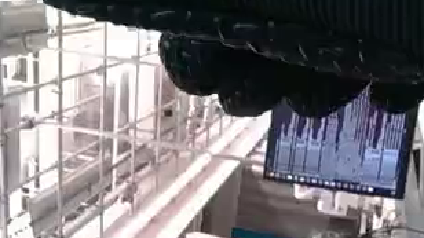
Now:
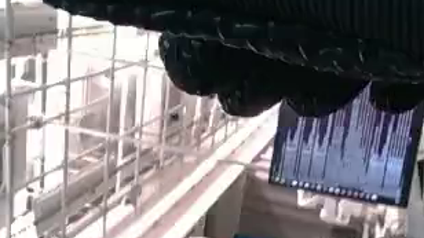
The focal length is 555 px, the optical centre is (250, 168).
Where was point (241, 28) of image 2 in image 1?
on the gripper
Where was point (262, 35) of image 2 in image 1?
on the gripper
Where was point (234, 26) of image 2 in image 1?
on the gripper
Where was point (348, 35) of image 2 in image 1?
on the gripper
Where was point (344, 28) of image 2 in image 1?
on the gripper
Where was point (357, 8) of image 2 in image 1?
on the gripper
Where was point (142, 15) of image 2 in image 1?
on the gripper
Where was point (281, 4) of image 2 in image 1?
on the gripper
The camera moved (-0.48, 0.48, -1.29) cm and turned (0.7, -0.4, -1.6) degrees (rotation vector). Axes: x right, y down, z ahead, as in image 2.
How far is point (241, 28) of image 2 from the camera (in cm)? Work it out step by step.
In image 1: it moves with the camera, so can't triangulate
Estimated depth: about 6.8 cm
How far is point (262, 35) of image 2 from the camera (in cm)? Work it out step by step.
In image 1: it moves with the camera, so can't triangulate
Estimated depth: about 6.8 cm
